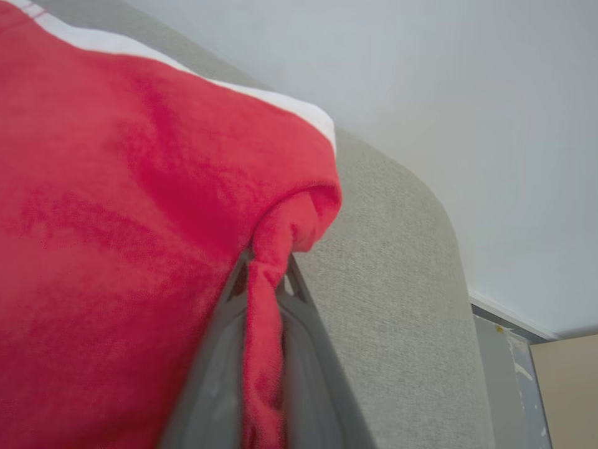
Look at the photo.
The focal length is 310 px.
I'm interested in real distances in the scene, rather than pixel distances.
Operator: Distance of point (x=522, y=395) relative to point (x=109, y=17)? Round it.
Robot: 39 inches
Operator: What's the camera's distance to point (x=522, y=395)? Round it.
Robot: 28 inches
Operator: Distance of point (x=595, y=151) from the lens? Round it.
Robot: 16 inches
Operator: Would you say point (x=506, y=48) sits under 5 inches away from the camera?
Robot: no
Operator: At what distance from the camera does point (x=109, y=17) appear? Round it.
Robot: 7 inches
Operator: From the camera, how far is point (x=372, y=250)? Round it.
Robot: 8 inches
